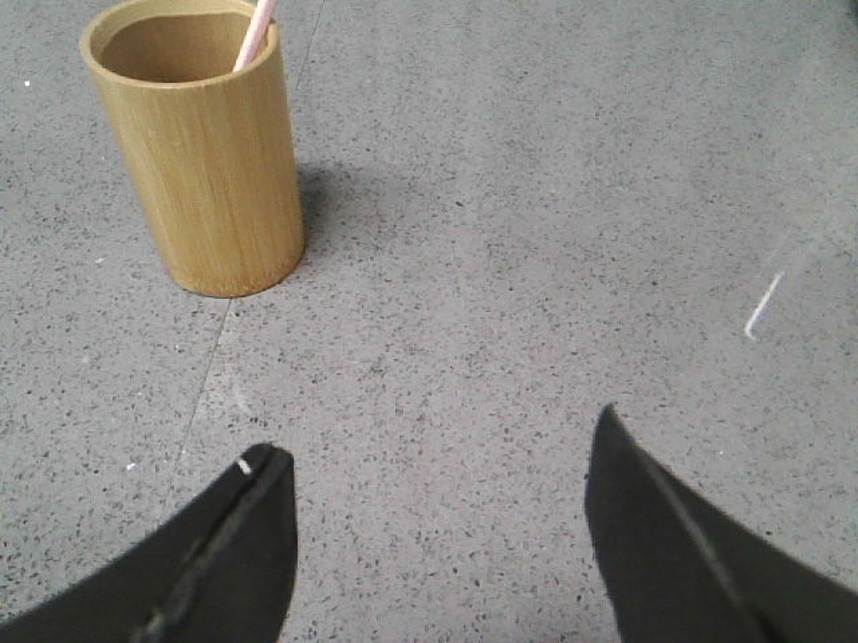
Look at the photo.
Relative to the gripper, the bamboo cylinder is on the left.
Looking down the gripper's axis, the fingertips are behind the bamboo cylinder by 7.4 inches.
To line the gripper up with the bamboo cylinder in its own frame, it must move 1.7 inches up.
